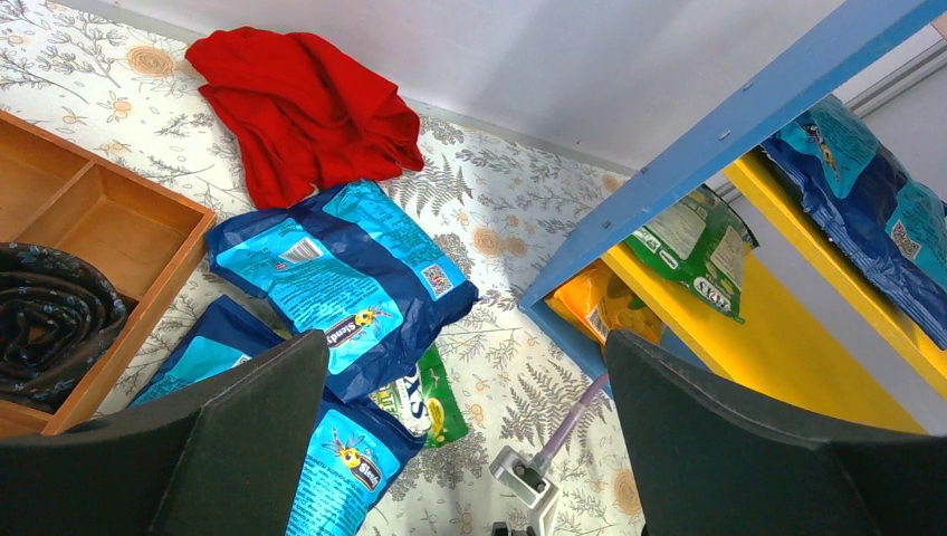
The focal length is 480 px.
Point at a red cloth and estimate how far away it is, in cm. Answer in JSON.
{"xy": [321, 120], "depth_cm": 47.3}
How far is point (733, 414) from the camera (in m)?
0.079
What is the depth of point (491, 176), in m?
0.629
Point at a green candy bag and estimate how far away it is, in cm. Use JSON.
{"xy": [415, 396], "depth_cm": 41.3}
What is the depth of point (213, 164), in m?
0.447
